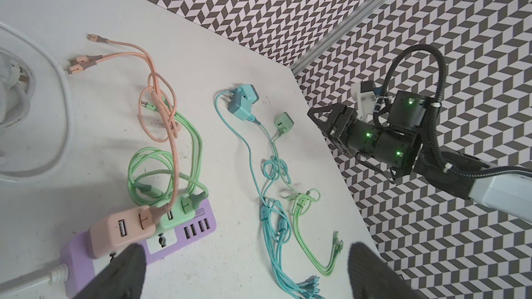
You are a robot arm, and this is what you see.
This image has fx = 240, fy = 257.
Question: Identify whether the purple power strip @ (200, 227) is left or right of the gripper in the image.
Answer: left

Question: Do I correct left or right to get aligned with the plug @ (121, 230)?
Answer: left

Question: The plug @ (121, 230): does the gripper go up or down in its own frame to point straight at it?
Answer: down

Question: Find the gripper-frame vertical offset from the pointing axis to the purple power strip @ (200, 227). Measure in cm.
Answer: down: 16.2

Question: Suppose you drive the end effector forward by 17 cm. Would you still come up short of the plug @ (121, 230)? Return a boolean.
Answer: false

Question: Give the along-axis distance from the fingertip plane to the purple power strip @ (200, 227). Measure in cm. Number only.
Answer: 15.4

